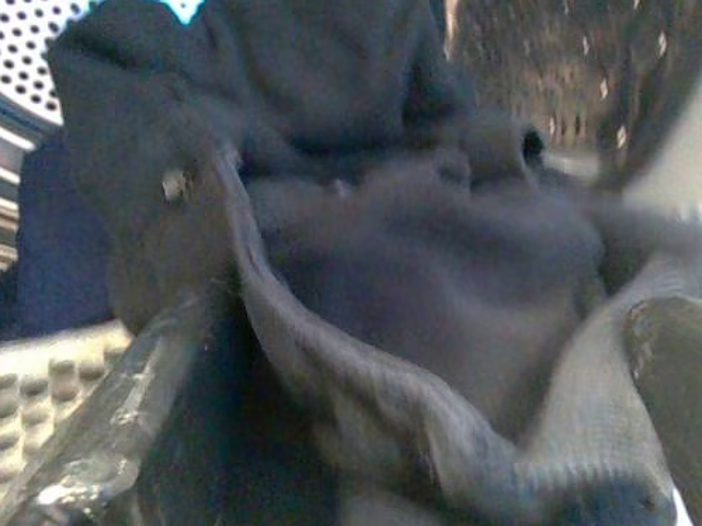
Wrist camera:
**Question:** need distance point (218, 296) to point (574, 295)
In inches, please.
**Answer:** Straight line: 2.9 in.

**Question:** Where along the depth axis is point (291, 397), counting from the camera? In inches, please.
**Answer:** Depth: 3.6 in.

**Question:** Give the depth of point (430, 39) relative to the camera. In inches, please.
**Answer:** Depth: 7.0 in.

